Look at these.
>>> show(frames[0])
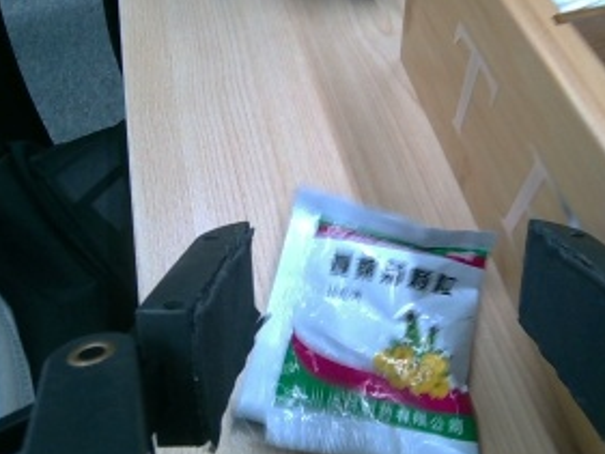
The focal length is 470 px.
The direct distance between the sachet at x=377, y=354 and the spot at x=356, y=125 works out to 9.8cm.
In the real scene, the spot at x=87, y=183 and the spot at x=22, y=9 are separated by 137.9cm, point to point.
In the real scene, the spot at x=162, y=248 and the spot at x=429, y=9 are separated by 13.1cm, point to point.
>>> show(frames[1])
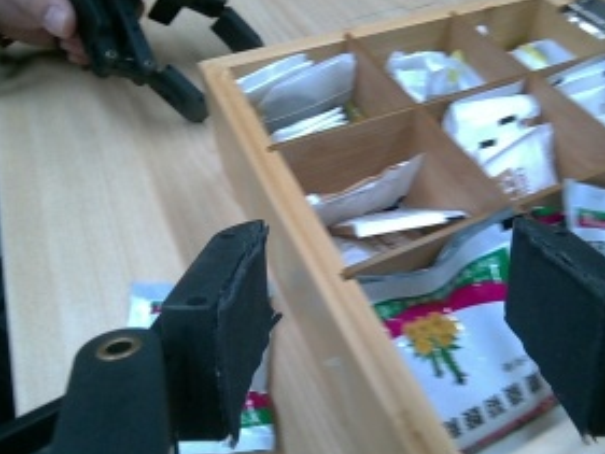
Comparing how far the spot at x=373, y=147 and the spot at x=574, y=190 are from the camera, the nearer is the spot at x=574, y=190.
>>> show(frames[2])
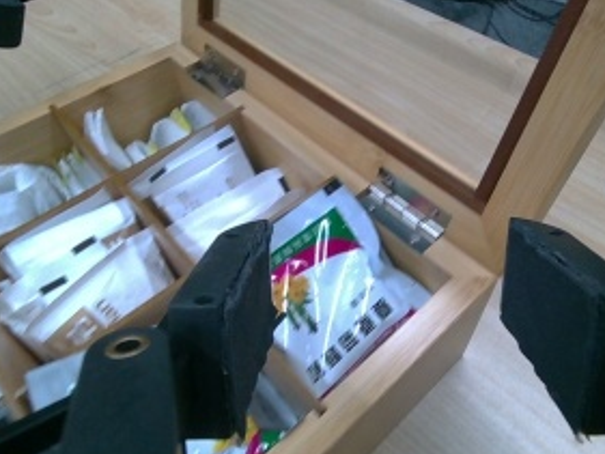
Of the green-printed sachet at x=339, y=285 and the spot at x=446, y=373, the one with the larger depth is the spot at x=446, y=373.
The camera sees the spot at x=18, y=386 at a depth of 16.5cm.
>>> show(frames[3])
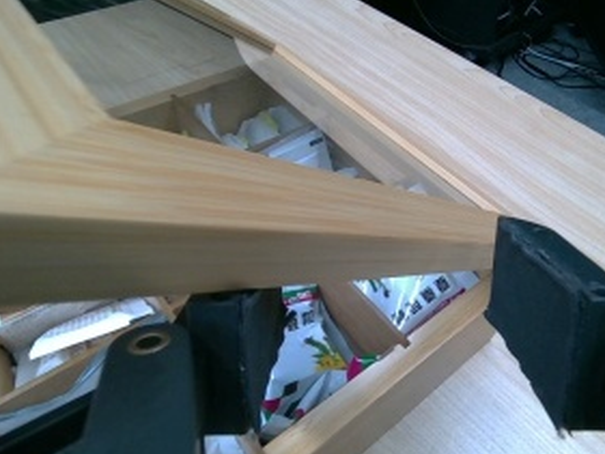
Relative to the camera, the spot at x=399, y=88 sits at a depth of 44.6cm.
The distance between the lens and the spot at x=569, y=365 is 6.9cm.
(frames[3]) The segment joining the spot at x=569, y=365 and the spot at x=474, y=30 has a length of 174.8cm.
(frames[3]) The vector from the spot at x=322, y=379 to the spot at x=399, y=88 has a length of 33.3cm.
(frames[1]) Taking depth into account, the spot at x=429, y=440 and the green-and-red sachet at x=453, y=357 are 4.0cm apart.
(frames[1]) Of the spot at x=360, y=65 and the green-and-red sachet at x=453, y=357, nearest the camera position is the green-and-red sachet at x=453, y=357.
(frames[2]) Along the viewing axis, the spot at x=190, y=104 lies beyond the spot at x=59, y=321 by 9.1cm.
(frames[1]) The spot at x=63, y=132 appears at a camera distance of 32.9cm.
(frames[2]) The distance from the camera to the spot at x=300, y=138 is 22.4cm.
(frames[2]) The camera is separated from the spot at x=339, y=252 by 19.7cm.
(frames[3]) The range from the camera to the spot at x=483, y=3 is 148.5cm.
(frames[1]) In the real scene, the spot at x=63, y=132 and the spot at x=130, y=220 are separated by 10.2cm, point to point.
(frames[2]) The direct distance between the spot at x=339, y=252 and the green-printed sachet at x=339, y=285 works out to 1.4cm.
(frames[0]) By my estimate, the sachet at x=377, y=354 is 14.1cm from the camera.
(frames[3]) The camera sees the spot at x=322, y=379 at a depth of 19.2cm.
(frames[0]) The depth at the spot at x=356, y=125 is 19.5cm.
